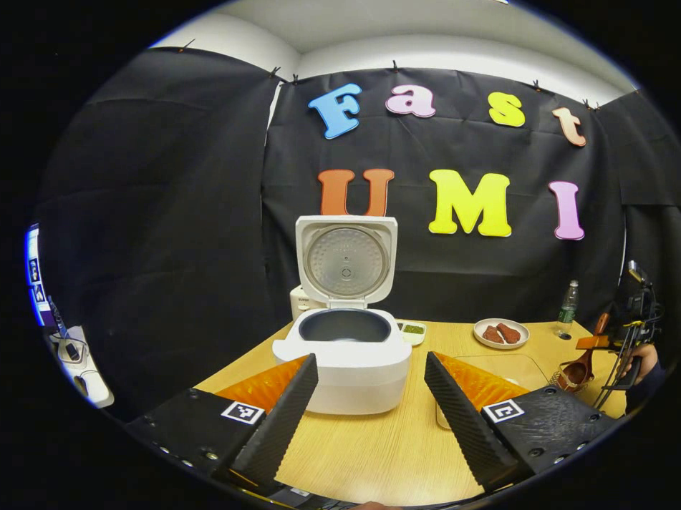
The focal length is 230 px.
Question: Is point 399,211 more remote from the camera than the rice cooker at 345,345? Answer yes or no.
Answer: Yes.

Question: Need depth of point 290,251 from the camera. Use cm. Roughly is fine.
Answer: Point 290,251 sits about 98 cm away.

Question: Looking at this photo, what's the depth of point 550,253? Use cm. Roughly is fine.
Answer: 63 cm.

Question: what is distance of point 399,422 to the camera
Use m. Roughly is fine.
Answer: It's about 0.29 m away.

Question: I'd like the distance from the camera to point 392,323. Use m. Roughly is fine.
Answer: It's roughly 0.46 m from the lens.

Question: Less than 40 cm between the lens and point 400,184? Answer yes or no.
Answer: No.

